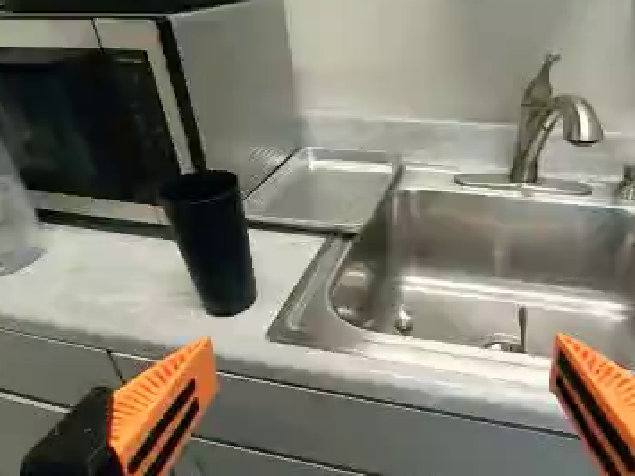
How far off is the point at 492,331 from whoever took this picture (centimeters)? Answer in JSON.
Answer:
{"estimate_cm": 76.9}
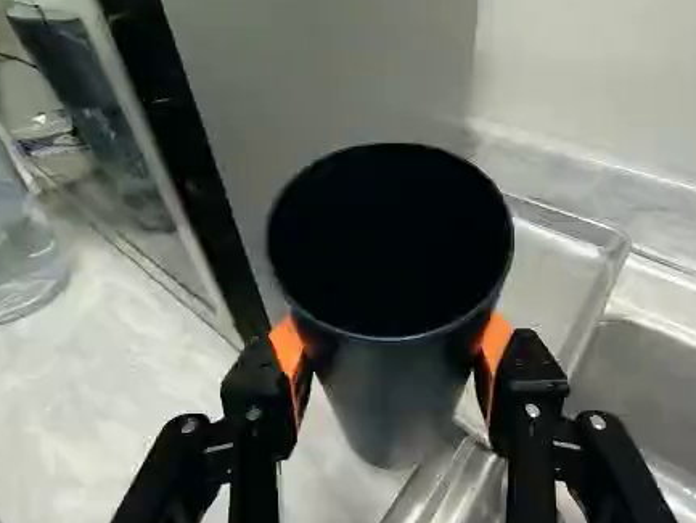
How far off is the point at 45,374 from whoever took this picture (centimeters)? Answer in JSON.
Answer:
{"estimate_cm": 39.7}
